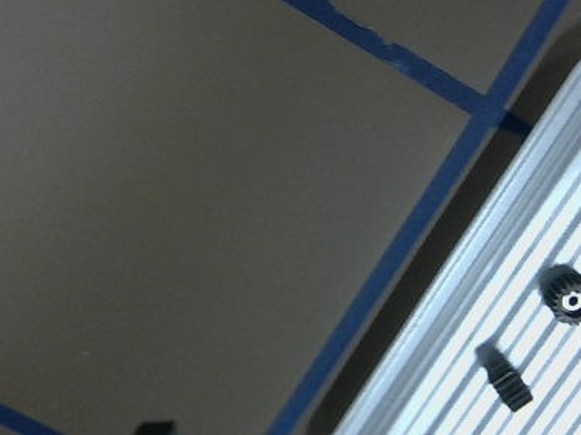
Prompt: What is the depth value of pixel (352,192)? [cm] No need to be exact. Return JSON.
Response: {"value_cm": 32}

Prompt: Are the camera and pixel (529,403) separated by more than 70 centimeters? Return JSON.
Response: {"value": false}

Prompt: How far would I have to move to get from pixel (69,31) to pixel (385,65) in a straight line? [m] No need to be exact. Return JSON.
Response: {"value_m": 0.13}

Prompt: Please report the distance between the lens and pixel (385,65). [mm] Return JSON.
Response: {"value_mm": 303}

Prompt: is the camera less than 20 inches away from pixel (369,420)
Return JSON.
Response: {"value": true}

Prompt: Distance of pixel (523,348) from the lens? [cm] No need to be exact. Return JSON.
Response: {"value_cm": 34}

